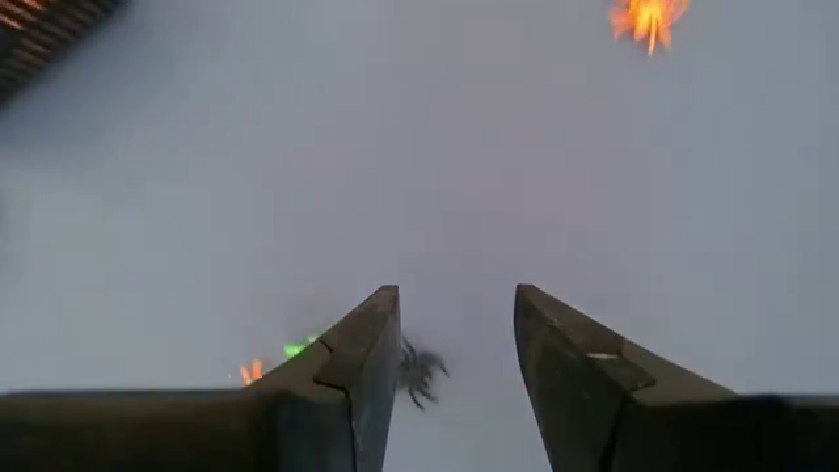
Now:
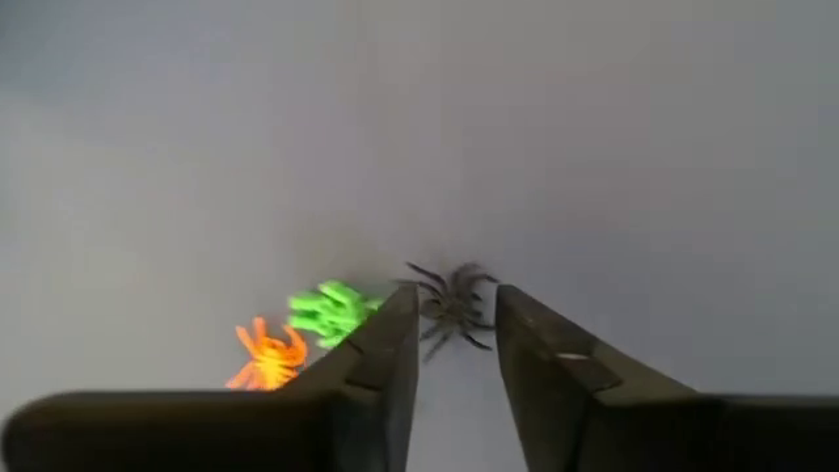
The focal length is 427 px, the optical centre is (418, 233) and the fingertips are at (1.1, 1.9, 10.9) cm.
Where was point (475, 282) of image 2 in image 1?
[431, 366]
